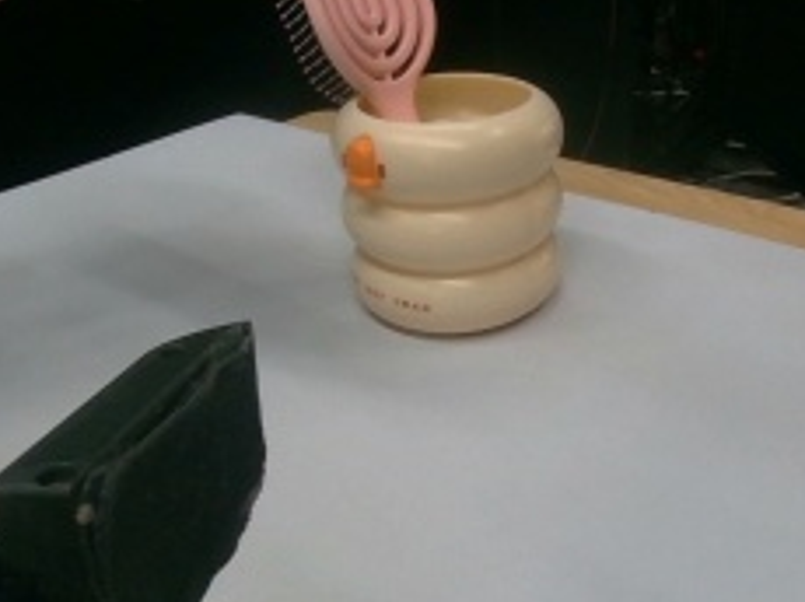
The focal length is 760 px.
Q: Would a 7.4 centimeters gap between the fingers be too small for the cream holder located at (453, 197)? Reply YES or NO.
A: YES.
Q: How must the small orange knob located at (358, 159) translate in the camera frame (left/right, up/down, forward/back) to arrive where the cream holder located at (453, 197) is?
A: 3.8 centimeters to the right, 1.5 centimeters down and 0.5 centimeters forward.
